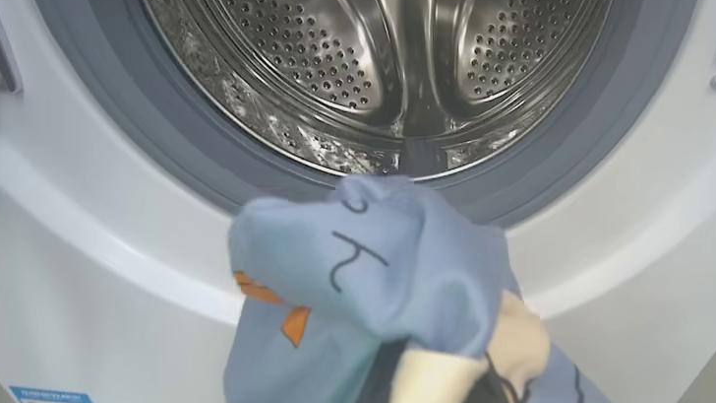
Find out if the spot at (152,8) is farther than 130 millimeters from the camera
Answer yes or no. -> yes
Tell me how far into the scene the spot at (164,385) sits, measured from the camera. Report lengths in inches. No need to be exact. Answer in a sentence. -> The distance between the lens and the spot at (164,385) is 15 inches.
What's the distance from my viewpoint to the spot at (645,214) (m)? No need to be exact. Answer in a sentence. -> In this image, the depth of the spot at (645,214) is roughly 0.26 meters.
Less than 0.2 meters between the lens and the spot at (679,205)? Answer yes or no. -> no
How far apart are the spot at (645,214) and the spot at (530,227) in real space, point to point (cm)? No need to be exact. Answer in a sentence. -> In the real scene, the spot at (645,214) and the spot at (530,227) are separated by 7 centimeters, point to point.
